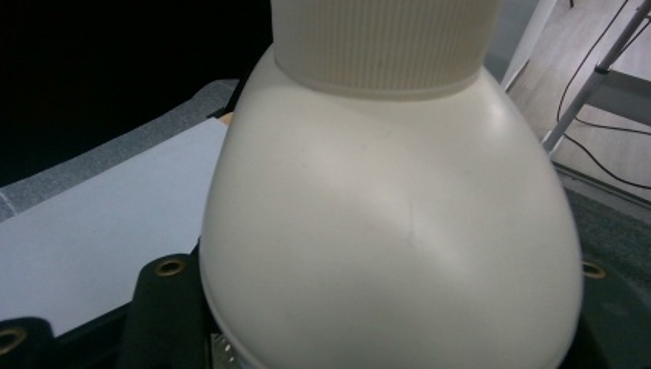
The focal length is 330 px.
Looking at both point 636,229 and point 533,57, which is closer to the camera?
point 636,229

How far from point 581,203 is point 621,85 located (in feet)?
1.456

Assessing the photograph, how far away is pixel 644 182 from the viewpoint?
1352mm

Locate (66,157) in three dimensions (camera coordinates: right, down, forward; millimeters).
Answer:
(-939, -96, 1204)

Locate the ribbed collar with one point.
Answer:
(384, 46)

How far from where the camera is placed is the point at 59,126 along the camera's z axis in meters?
1.125

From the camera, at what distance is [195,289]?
2.97 inches

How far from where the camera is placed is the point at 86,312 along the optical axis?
26.1 cm

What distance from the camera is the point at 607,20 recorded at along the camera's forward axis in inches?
101.73

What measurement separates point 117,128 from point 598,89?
181.4 centimetres

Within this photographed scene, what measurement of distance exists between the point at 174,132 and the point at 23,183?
531mm

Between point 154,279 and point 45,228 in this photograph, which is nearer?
point 154,279

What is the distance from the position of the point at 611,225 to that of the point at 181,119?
1.730 m

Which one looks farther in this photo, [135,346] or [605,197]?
[605,197]

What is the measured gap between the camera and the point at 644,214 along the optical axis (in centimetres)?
123.1

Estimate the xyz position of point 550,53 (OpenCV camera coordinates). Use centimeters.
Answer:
(146.2, -84.9, 214.6)

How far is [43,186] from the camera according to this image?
1165mm

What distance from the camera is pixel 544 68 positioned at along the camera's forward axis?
199.7cm
